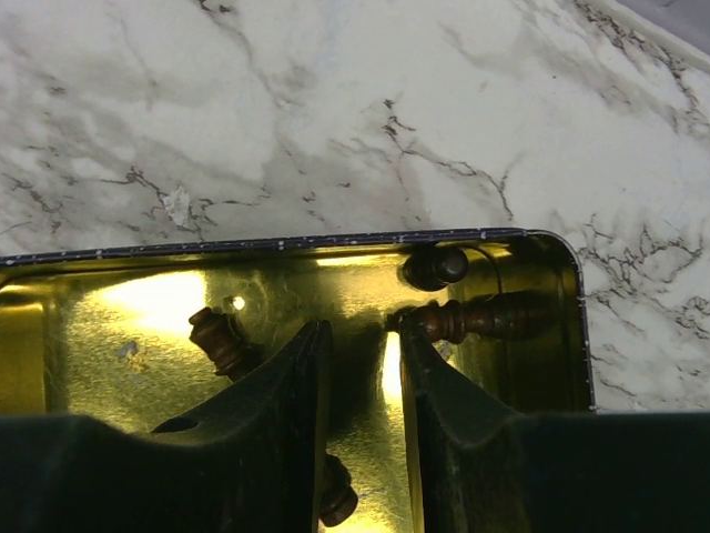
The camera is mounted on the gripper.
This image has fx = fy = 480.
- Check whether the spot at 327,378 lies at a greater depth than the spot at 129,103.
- no
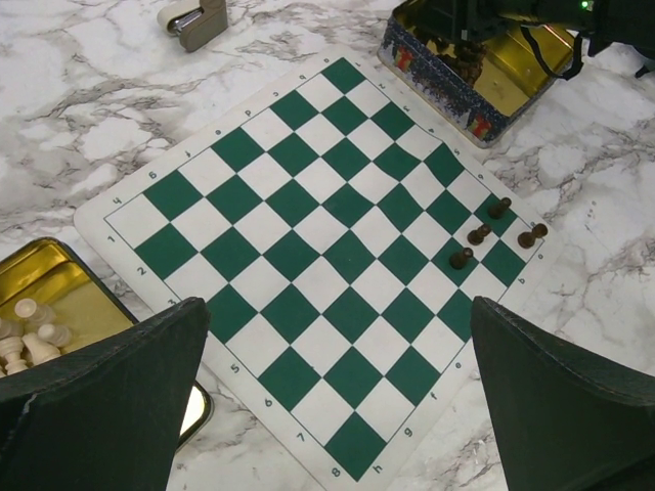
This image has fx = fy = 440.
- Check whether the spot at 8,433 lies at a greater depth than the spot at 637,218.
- no
